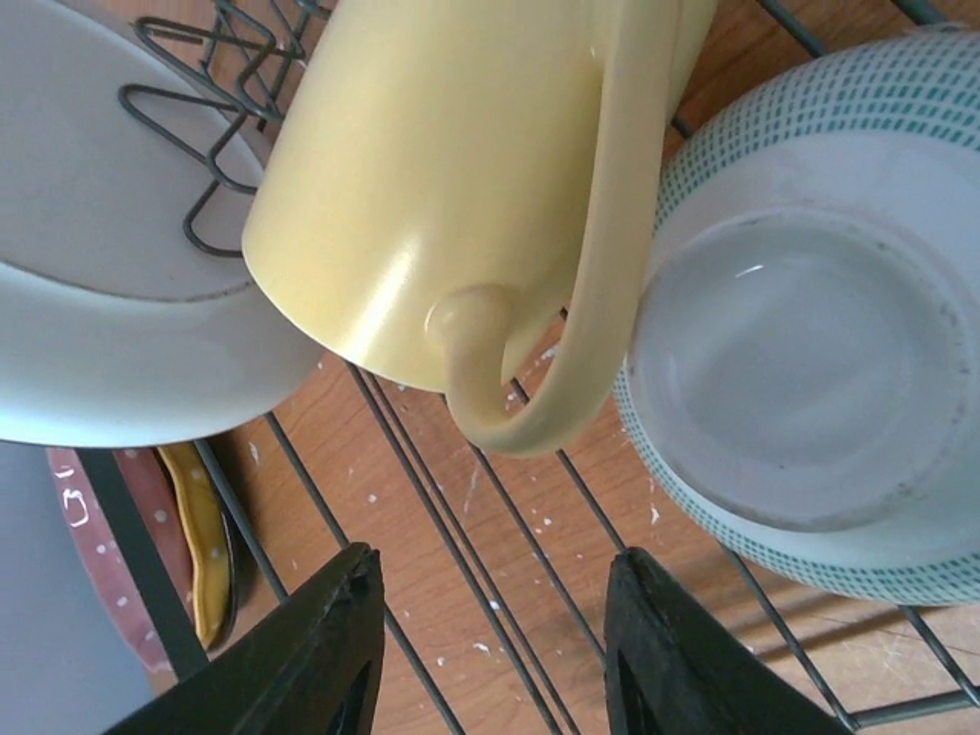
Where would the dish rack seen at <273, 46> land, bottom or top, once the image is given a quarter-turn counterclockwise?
bottom
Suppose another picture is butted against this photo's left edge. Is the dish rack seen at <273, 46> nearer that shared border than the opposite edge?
yes
